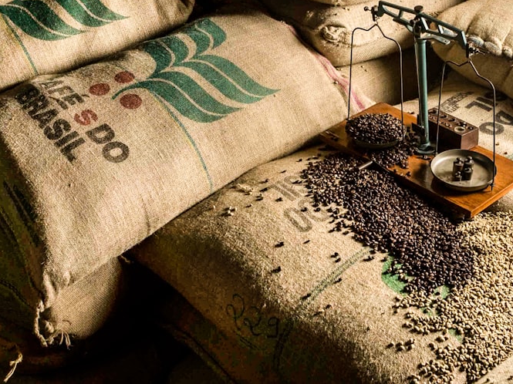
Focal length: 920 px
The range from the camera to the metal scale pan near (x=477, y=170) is 66.0 inches.
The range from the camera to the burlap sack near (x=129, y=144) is 63.7 inches.
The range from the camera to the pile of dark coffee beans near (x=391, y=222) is 62.9 inches.
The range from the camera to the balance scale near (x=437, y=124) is 69.6 inches.
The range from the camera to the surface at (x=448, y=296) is 58.3 inches.
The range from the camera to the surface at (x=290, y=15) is 78.7 inches.
